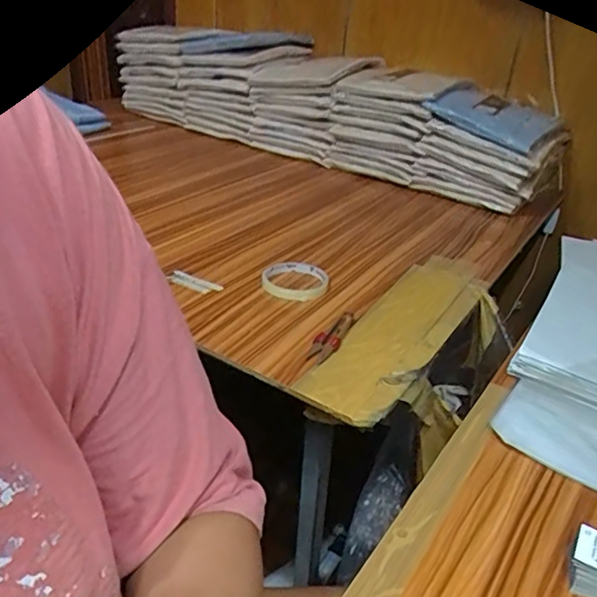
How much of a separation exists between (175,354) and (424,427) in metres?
0.37

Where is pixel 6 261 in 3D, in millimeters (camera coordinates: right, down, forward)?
(-102, -13, 198)

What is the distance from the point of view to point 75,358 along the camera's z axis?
9.11 inches

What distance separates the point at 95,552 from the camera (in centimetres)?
24.0

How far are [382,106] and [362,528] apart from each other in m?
0.80

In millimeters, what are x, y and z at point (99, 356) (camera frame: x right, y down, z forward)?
(-85, 25, 242)

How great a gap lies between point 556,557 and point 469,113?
0.81 m

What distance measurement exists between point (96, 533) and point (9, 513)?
0.04 meters

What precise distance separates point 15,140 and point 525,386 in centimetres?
52.5

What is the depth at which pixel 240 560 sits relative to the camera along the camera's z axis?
286 millimetres

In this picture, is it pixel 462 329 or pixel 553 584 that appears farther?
pixel 462 329

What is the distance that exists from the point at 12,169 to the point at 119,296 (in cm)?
6.9

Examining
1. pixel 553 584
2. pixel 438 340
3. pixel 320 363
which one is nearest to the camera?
pixel 553 584

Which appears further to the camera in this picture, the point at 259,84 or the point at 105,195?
the point at 259,84

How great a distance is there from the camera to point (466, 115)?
3.351 ft

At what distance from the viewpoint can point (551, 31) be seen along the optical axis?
106.5 centimetres

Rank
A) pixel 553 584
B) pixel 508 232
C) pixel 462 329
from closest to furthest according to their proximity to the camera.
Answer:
1. pixel 553 584
2. pixel 462 329
3. pixel 508 232

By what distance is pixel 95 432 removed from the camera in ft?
0.82

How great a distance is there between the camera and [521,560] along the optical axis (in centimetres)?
40.8

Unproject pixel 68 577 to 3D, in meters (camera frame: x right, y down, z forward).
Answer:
(-0.093, 0.112, 0.227)

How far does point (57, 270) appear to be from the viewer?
0.704ft

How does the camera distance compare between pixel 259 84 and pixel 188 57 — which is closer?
pixel 259 84

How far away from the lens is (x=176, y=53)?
4.541 feet
